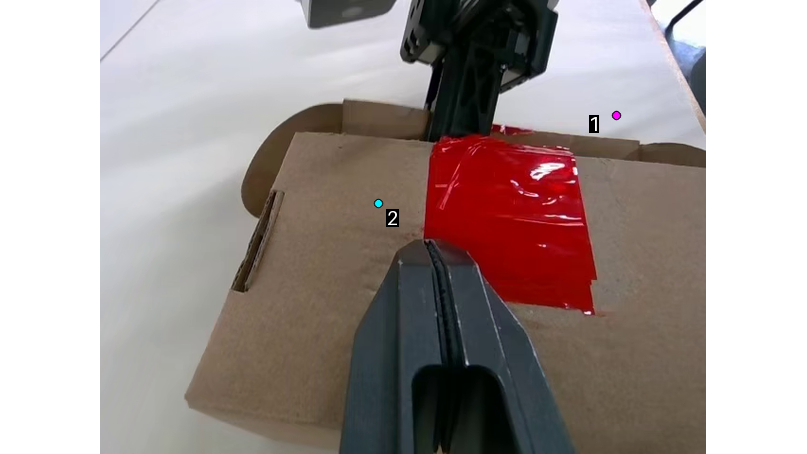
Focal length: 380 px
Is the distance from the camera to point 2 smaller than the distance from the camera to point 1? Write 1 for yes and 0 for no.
1
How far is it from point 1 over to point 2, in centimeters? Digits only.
19.2
